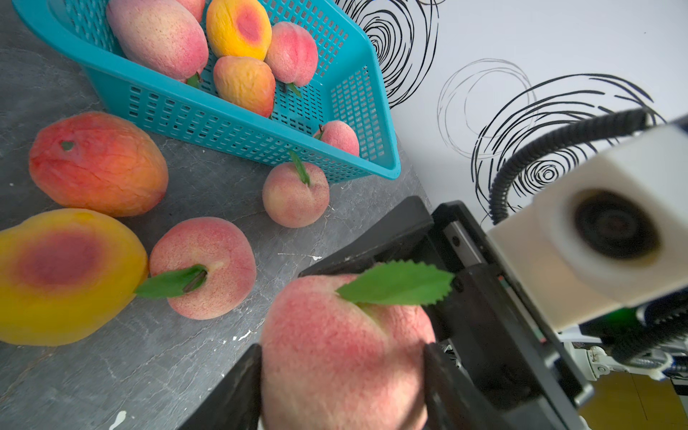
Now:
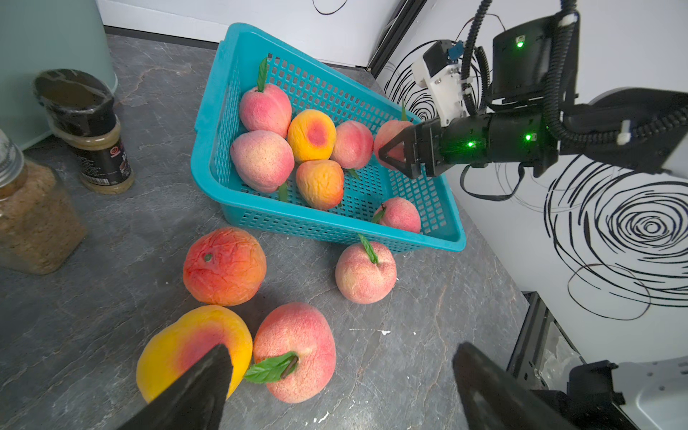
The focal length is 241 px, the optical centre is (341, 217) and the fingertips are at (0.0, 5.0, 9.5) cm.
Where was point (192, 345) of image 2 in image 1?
[40, 250]
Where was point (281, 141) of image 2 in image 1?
[186, 13]
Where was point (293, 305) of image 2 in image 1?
[202, 219]
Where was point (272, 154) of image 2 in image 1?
[171, 28]
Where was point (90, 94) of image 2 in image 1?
out of view
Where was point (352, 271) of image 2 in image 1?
[279, 190]
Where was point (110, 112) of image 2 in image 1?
out of view
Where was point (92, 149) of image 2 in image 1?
out of view
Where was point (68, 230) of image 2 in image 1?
out of view
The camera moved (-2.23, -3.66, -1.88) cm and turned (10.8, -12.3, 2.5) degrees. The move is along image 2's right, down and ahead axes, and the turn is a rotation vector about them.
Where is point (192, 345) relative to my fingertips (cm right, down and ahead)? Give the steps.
In image 1: (40, 250)
Lens distortion: small
Corrected for the turn = (40, 250) rotated by (-10.8, 12.3, -2.5) degrees = (139, 297)
Parallax in x = 139 - 192 = -53 px
Pixels from centre = 139 - 341 = -202 px
Depth = (focal length * move right - pixels from centre * move ahead) / parallax = (241 * (-2.23) - (-202) * (-1.88)) / (-53) = (-537.43 - 379.76) / (-53) = -917.19 / (-53) = 17.3 cm
Right of the camera ~ -10.8 cm
Down from the camera ~ 8.6 cm
Offset = (right, down, depth) - fingertips = (-10.8, 8.6, 17.3) - (0.0, 5.0, 9.5) = (-10.8, 3.6, 7.8) cm
Between the fingers? no
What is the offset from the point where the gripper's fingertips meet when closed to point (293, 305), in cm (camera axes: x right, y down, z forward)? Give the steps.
In image 1: (202, 219)
Lens distortion: small, but non-square pixels can throw off triangulation
Depth by eye ~ 23.3 cm
Right of the camera ~ -4.7 cm
Down from the camera ~ 8.0 cm
Offset = (right, down, depth) - fingertips = (-4.7, 8.0, 23.3) - (0.0, 5.0, 9.5) = (-4.7, 3.0, 13.8) cm
Between the fingers? no
